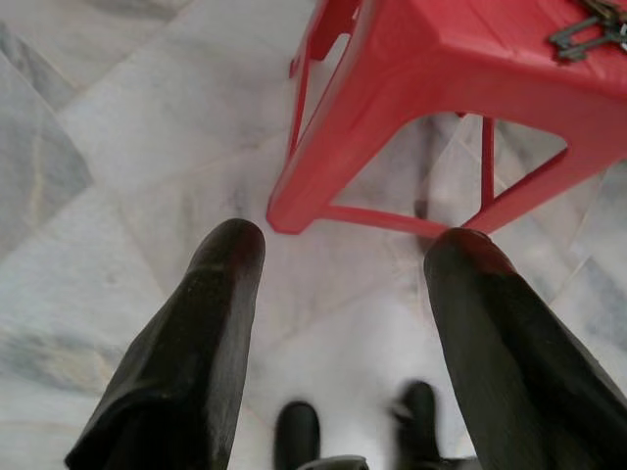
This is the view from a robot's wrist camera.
point (194,100) camera depth (millimeters):
691
closer to camera (point (571,155) vs the marble floor @ (118,146)):
point (571,155)
point (217,278) depth value (millimeters):
71
depth difference (point (425,208) farther than point (338,143)) (millimeters):
339
